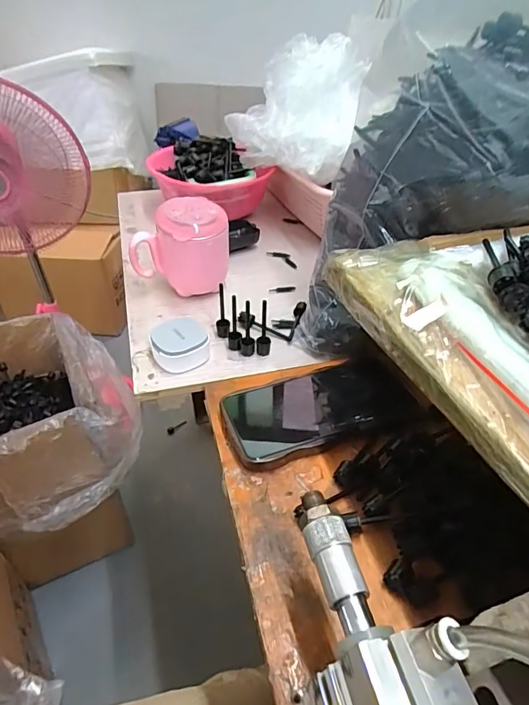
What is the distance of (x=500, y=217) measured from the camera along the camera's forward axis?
365 mm

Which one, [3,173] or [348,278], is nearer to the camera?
[348,278]

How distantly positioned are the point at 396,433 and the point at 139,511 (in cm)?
100.3

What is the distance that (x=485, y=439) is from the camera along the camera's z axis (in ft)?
0.701

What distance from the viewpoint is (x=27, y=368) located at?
1.003 m

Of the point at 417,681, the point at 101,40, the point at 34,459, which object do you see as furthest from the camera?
the point at 101,40

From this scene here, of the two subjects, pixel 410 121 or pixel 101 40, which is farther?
pixel 101 40

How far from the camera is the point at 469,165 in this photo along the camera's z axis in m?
0.345

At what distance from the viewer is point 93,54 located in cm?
133.4

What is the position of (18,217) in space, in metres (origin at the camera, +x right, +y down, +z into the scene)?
(-0.467, -0.257, 0.865)

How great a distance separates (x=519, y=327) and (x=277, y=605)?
0.724 ft

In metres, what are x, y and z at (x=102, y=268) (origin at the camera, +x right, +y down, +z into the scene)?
(-0.532, -0.277, 1.492)

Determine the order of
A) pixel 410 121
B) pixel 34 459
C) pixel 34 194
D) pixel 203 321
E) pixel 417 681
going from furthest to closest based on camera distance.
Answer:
pixel 34 194
pixel 34 459
pixel 203 321
pixel 410 121
pixel 417 681

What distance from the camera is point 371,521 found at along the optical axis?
317 millimetres

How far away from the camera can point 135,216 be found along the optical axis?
71.8cm

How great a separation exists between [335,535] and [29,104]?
0.880 meters

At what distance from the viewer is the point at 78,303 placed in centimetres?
157.9

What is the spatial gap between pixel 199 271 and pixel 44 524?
1.764 feet

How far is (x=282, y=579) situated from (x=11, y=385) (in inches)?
32.49

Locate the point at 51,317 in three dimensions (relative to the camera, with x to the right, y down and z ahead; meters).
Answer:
(-0.449, -0.075, 0.959)

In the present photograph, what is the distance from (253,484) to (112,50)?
5.382 feet

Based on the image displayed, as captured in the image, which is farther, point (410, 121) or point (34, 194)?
point (34, 194)

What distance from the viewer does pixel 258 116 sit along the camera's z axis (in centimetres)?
57.7
